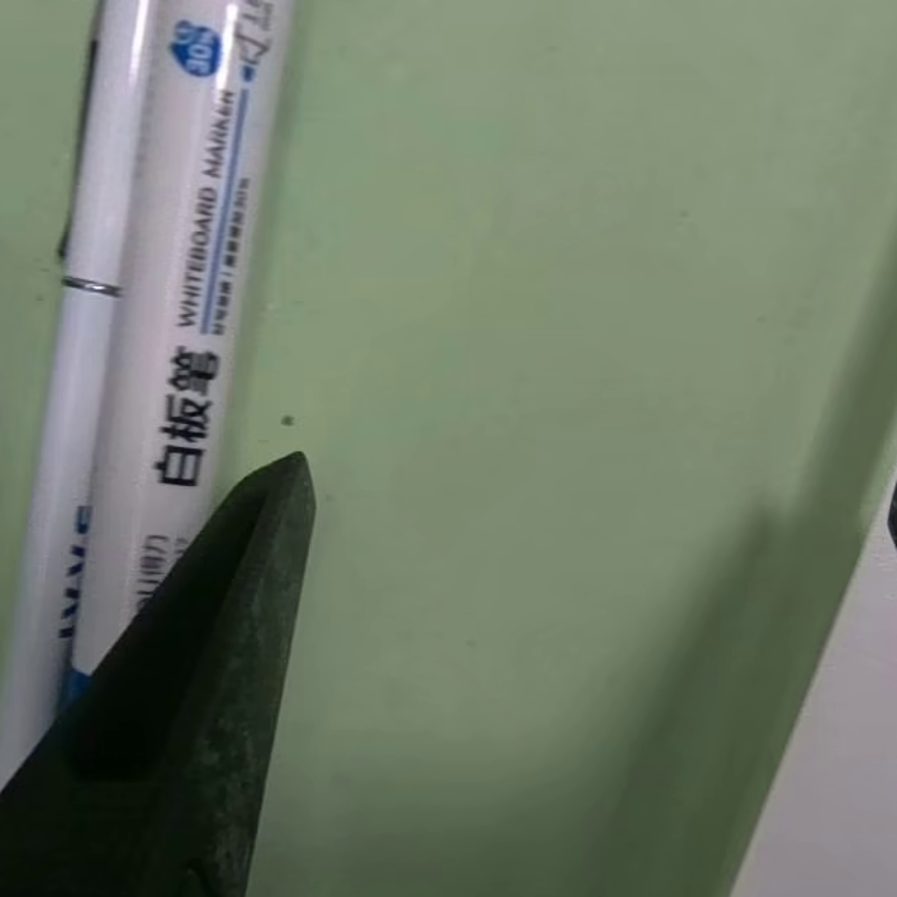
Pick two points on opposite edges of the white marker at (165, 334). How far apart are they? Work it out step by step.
True size ≈ 1.5 cm
Opposite edges: (118, 328), (233, 344)
Apparent size = √((233 − 118)² + (344 − 328)²) = 116 px
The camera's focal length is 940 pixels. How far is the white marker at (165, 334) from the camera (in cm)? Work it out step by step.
Depth = focal length × true size ÷ apparent size = 940 × 1.5 ÷ 116 = 12.2 cm
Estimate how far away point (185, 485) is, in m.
0.135
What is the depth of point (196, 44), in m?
0.121
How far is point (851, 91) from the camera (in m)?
0.139
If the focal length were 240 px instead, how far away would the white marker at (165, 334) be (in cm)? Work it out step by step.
Depth = focal length × true size ÷ apparent size = 240 × 1.5 ÷ 116 = 3.1 cm
